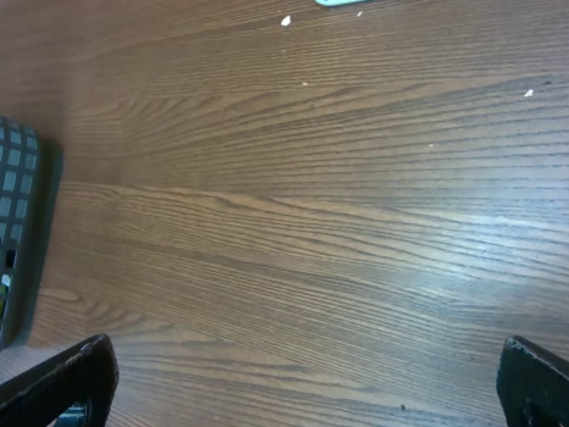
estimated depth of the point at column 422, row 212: 34.8 centimeters
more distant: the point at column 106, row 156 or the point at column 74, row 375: the point at column 106, row 156
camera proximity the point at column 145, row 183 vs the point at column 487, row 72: the point at column 487, row 72
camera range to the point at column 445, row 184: 34.1 centimeters
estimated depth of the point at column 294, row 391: 39.0 centimeters
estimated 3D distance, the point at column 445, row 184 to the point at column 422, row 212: 3.2 centimeters
